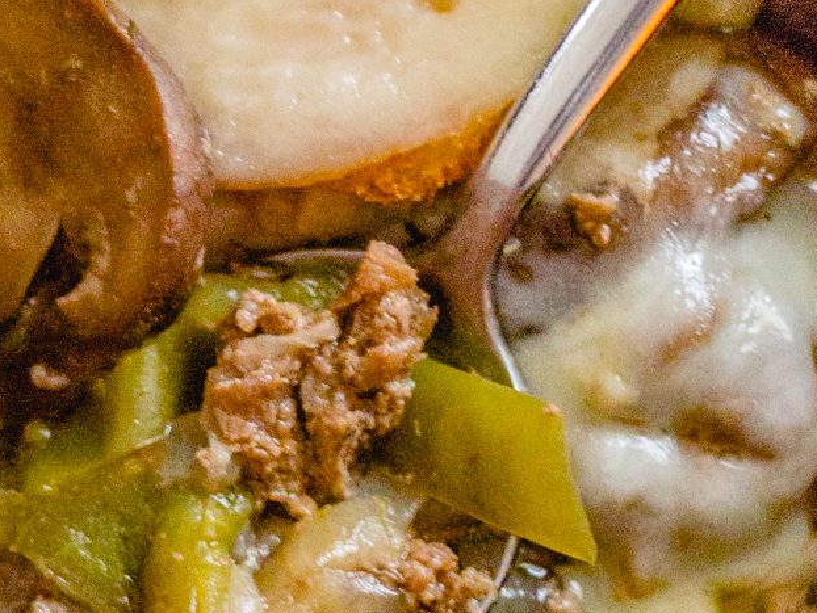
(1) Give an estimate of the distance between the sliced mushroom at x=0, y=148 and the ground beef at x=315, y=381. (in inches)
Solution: 1.2 inches
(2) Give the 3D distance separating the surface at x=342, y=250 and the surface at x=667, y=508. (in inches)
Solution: 1.4 inches
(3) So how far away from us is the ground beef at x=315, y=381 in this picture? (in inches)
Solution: 10.8 inches
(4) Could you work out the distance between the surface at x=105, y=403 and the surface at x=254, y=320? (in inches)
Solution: 0.5 inches
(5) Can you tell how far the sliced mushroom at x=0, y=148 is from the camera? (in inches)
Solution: 10.9 inches
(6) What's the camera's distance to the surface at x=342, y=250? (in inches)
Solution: 11.4 inches
